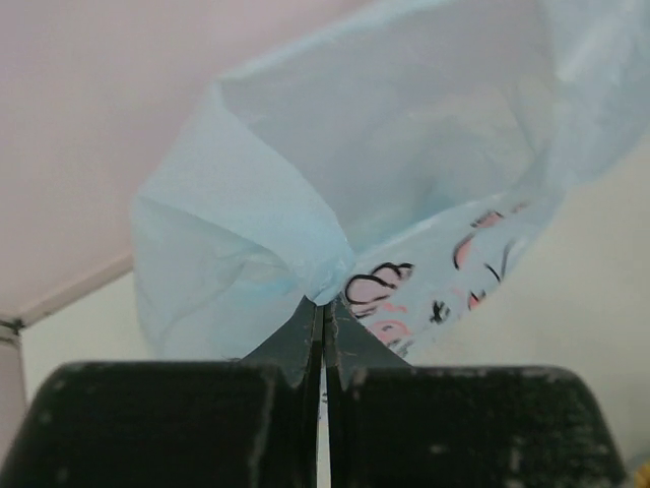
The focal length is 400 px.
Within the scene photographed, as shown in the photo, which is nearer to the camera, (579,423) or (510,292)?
(579,423)

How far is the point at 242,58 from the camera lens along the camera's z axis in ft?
1.320

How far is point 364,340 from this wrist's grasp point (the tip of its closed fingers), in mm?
57

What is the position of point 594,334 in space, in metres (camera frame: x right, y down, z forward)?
(0.278, 0.092, 0.410)

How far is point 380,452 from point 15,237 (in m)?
0.550

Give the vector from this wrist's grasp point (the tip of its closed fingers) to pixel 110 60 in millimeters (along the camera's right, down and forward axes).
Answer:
(-191, -182, 197)

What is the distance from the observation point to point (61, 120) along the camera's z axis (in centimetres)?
36.7

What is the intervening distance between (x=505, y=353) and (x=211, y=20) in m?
0.439

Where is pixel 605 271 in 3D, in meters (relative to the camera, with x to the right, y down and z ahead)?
(0.306, 0.027, 0.433)

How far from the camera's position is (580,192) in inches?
18.70

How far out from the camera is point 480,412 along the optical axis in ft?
0.105

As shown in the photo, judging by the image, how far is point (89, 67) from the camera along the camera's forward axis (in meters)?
0.344

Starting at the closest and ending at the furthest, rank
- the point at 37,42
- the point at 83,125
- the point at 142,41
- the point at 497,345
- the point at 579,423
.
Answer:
the point at 579,423 → the point at 37,42 → the point at 142,41 → the point at 83,125 → the point at 497,345

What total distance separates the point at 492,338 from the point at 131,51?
0.452 metres

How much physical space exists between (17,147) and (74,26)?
133 mm

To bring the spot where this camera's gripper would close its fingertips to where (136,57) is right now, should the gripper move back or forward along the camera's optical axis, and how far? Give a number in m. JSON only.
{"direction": "forward", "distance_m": 0.206}

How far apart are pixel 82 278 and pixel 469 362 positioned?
0.516m

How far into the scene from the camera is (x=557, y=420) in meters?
0.032

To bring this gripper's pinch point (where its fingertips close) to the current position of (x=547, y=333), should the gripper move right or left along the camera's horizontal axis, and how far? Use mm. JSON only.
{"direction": "right", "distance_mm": 235}

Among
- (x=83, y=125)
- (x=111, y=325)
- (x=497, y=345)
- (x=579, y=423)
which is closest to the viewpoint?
(x=579, y=423)

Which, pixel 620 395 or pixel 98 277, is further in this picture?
pixel 98 277

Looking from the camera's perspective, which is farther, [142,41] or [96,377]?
[142,41]

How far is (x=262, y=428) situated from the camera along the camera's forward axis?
0.034m

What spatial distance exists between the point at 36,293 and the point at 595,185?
73.6 cm

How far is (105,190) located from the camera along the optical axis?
452 mm

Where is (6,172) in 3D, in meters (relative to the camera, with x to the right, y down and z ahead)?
(-0.314, -0.073, 0.384)

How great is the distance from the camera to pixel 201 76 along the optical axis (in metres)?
0.398
